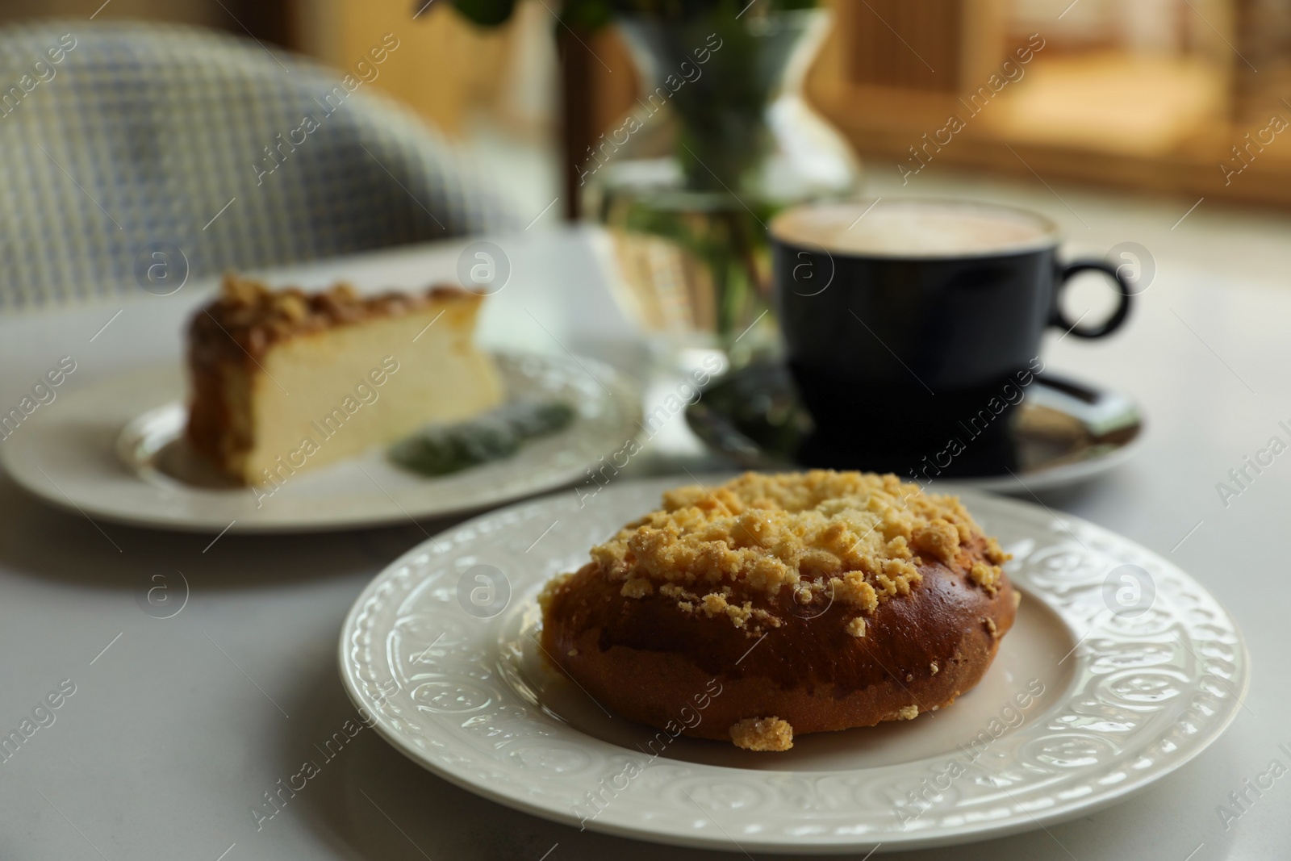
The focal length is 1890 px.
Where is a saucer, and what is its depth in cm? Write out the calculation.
Location: (1034, 432)
Edges: (686, 415), (1139, 439)
Span in pixels = √((1139 − 686)² + (439 − 415)²) = 454 px
Actual span ≈ 14.9 cm
Distance = focal length × actual span / span in pixels = 1890 × 14.9 / 454 = 62.0 cm
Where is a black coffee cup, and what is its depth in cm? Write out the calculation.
Location: (920, 325)
Edges: (787, 357), (1129, 282)
Span in pixels = √((1129 − 787)² + (357 − 282)²) = 350 px
Actual span ≈ 11.0 cm
Distance = focal length × actual span / span in pixels = 1890 × 11.0 / 350 = 59.4 cm
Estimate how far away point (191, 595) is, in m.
0.536
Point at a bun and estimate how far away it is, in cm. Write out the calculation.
Location: (785, 607)
Edges: (545, 630), (1010, 587)
Span in pixels = √((1010 − 545)² + (630 − 587)²) = 467 px
Actual span ≈ 11.3 cm
Distance = focal length × actual span / span in pixels = 1890 × 11.3 / 467 = 45.7 cm
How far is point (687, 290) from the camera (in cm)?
70.8
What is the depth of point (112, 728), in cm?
47.6
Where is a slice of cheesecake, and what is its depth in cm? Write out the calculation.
Location: (327, 374)
Edges: (190, 394), (487, 355)
Span in pixels = √((487 − 190)² + (394 − 355)²) = 300 px
Actual span ≈ 10.3 cm
Distance = focal length × actual span / span in pixels = 1890 × 10.3 / 300 = 64.9 cm
